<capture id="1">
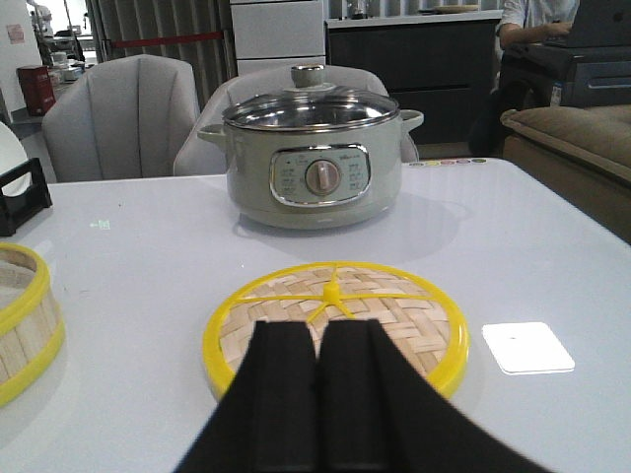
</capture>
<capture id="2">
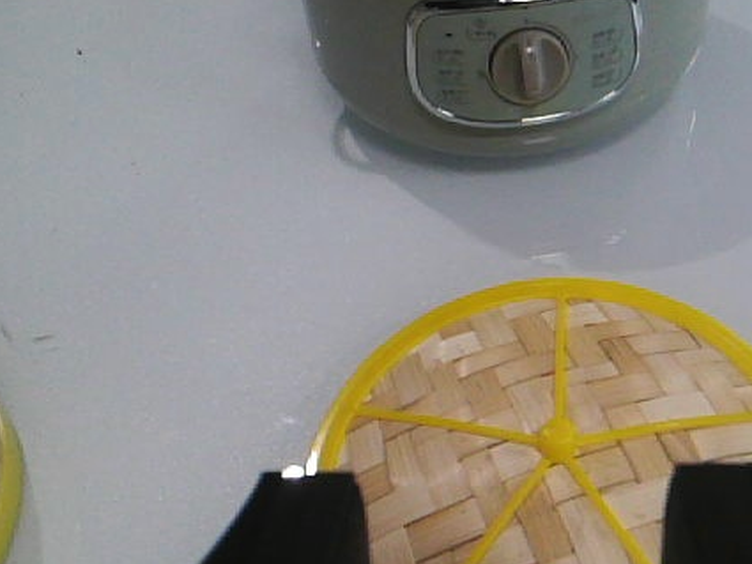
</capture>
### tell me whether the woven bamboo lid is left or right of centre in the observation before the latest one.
right

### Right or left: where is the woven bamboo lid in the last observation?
right

